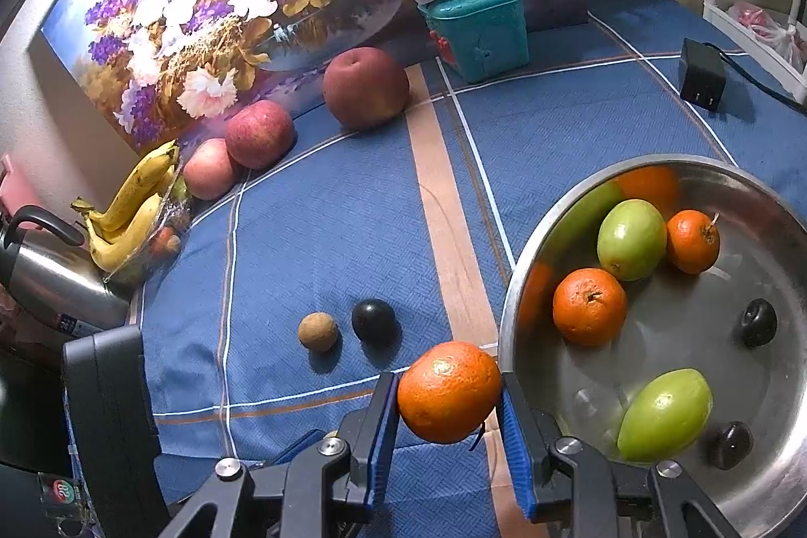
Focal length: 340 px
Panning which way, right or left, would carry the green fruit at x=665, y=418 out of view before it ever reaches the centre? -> left
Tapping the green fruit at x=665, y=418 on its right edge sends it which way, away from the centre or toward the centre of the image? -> toward the centre
